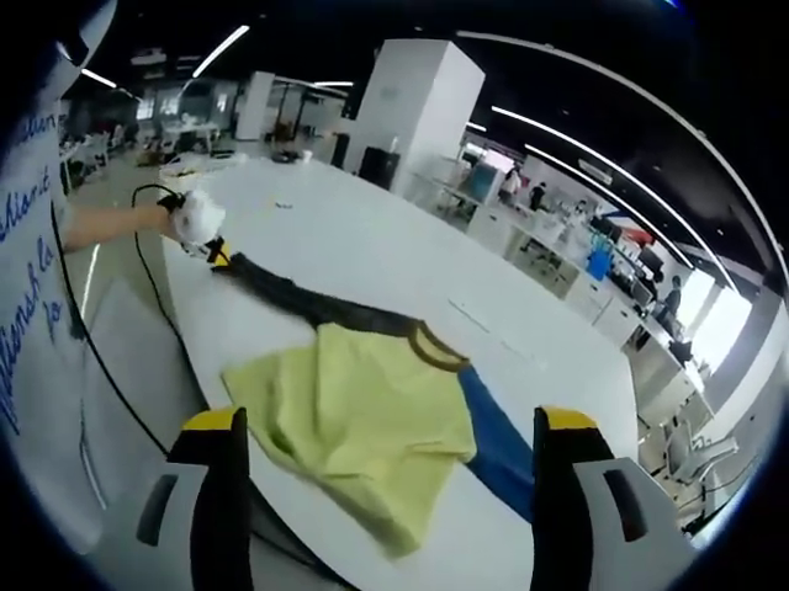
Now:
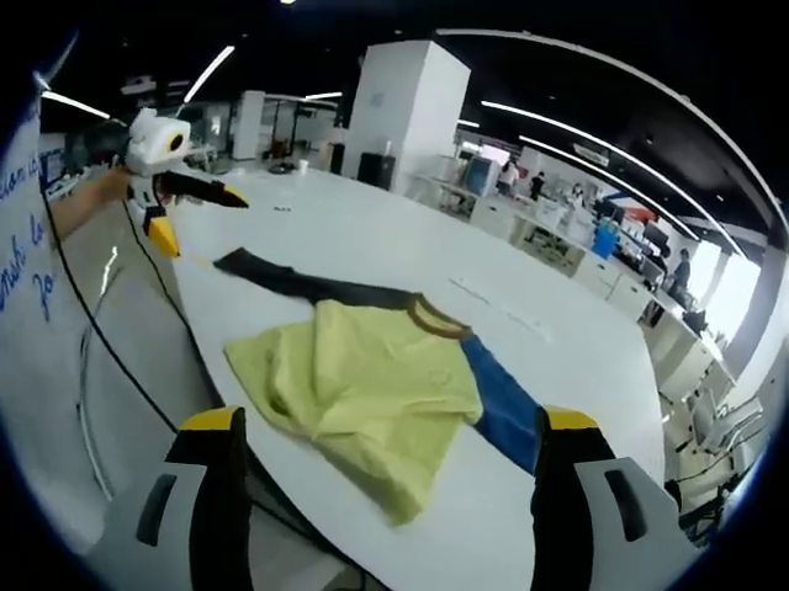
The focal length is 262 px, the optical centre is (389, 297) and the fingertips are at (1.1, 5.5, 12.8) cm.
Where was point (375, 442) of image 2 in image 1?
[376, 482]
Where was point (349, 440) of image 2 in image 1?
[352, 481]
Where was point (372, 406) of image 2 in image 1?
[374, 446]
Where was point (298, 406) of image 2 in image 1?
[301, 444]
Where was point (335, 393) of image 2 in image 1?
[338, 431]
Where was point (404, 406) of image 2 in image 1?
[404, 447]
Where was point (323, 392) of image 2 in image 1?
[325, 428]
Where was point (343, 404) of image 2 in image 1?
[346, 443]
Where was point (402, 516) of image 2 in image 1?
[401, 550]
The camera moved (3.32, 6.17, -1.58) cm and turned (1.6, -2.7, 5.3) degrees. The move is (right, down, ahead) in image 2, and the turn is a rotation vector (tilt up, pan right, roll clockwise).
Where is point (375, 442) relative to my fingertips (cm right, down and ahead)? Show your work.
Same point in image 1: (376, 482)
Lens distortion: too large to triangulate
Estimated depth ≈ 26.4 cm
Right of the camera ≈ -1.6 cm
Down from the camera ≈ 16.6 cm
From the fingertips = (right, down, depth) − fingertips = (-1.6, 16.6, 26.4) − (1.1, 5.5, 12.8) = (-2.7, 11.1, 13.6) cm
Between the fingers? no
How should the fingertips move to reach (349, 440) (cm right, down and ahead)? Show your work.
Same point in image 1: (352, 481)
Lens distortion: too large to triangulate
Estimated depth ≈ 25.0 cm
Right of the camera ≈ -4.3 cm
Down from the camera ≈ 15.5 cm
From the fingertips = (right, down, depth) − fingertips = (-4.3, 15.5, 25.0) − (1.1, 5.5, 12.8) = (-5.4, 10.0, 12.2) cm
Between the fingers? no
